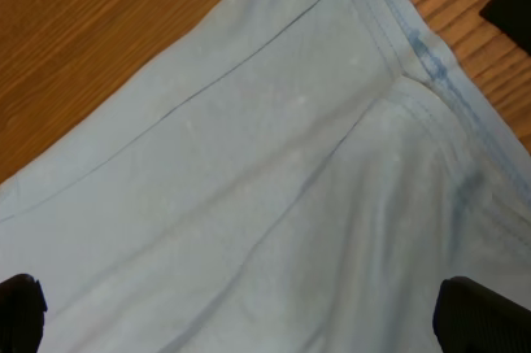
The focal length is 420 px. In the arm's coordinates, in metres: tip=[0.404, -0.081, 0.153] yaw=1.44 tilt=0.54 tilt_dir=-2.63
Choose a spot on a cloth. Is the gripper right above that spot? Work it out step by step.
Cloth: pixel (299, 177)
Spot straight below the gripper: (333, 203)
Error right in the image ≈ -0.020 m
Error up in the image ≈ 0.015 m
Image right, in the arm's axes = (cos(yaw), sin(yaw)) = (cos(1.44), sin(1.44)) = (0.130, 0.991)
Image up, in the arm's axes = (-sin(yaw), cos(yaw)) = (-0.991, 0.130)
Move = error right × image right + error up × image up = -0.020 × (0.130, 0.991) + 0.015 × (-0.991, 0.130) = (-0.017, -0.018) m
Goal = tip + move = (0.404, -0.081) + (-0.017, -0.018) = (0.387, -0.099) m
Length of the move = √((-0.017)² + (-0.018)²) = 0.025 m
Lined up (within 0.02 m)? 0.025 ≥ 0.02, so no
